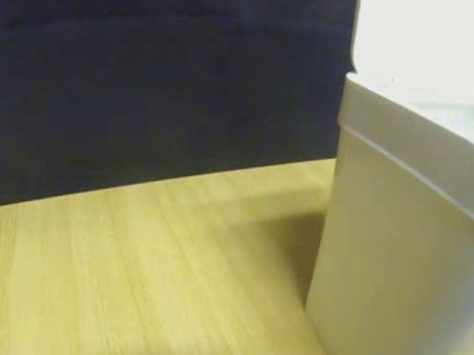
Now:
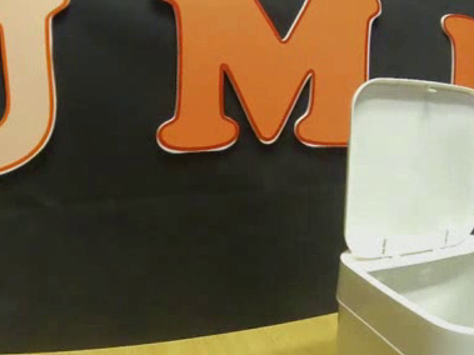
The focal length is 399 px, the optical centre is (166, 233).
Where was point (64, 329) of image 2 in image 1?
[7, 181]
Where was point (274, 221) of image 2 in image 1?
[247, 59]
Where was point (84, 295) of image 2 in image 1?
[27, 140]
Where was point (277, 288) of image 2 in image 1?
[246, 135]
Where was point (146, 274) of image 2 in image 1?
[98, 113]
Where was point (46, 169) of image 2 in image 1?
out of view
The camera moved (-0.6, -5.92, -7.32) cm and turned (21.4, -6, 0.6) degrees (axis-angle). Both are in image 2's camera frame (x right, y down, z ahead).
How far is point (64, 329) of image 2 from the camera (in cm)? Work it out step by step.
Same point in image 1: (7, 181)
Lens distortion: too large to triangulate
Depth by eye: about 68.5 cm
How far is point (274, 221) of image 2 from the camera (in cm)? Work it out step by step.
Same point in image 1: (247, 59)
Lens distortion: too large to triangulate
Depth by eye: about 65.2 cm
